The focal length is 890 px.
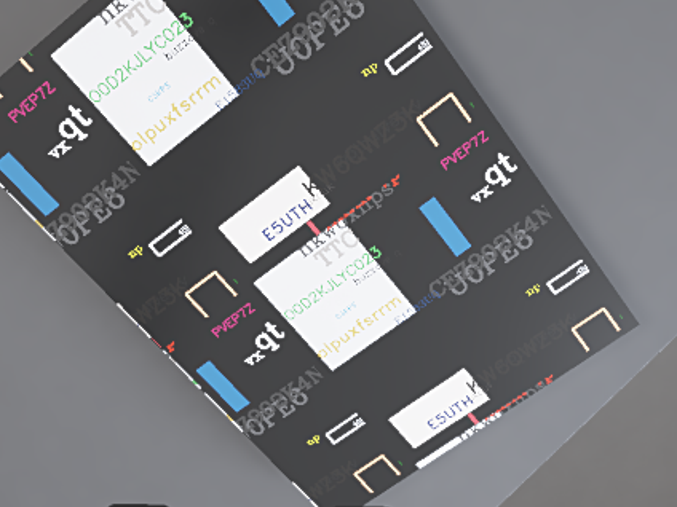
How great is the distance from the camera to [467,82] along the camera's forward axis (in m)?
0.324

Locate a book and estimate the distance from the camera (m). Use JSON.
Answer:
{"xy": [297, 195], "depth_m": 0.334}

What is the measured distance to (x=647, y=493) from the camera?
1612 millimetres

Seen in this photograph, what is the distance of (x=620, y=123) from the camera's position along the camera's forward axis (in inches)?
14.17

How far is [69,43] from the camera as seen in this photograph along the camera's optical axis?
30.6cm

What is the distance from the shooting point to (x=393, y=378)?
368 millimetres

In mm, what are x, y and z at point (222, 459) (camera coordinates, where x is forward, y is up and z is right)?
(404, -95, -53)

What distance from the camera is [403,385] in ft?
1.212

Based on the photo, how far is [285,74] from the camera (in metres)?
0.317

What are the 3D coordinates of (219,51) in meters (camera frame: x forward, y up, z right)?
(0.312, 0.071, -0.042)

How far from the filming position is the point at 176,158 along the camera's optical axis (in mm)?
325
